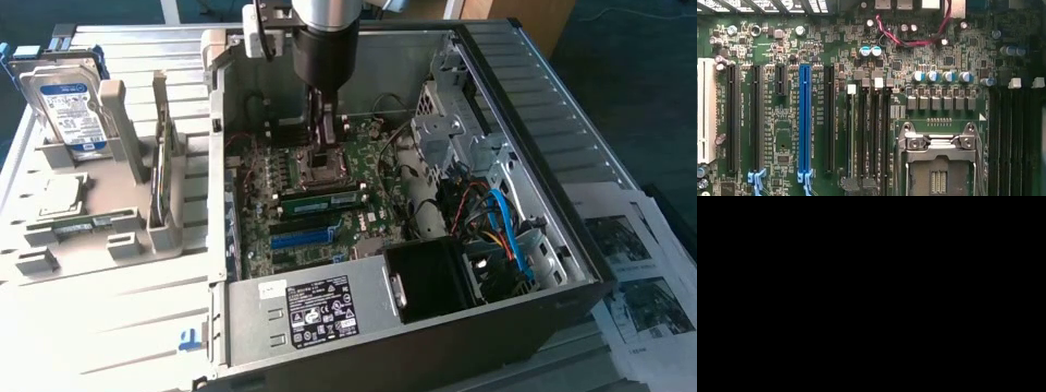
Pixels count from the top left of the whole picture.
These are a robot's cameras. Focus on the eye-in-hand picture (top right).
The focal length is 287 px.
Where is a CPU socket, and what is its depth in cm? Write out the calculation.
Location: (938, 172)
Edge pixels: (900, 174), (976, 172)
Apparent span = √((976 - 900)² + (174 - 172)²) = 76 px
Real span ≈ 6.7 cm
Depth = focal length · real span / apparent span = 287 · 6.7 / 76 = 25.3 cm
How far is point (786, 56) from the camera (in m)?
0.248
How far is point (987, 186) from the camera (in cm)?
25.0
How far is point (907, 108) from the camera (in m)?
0.245
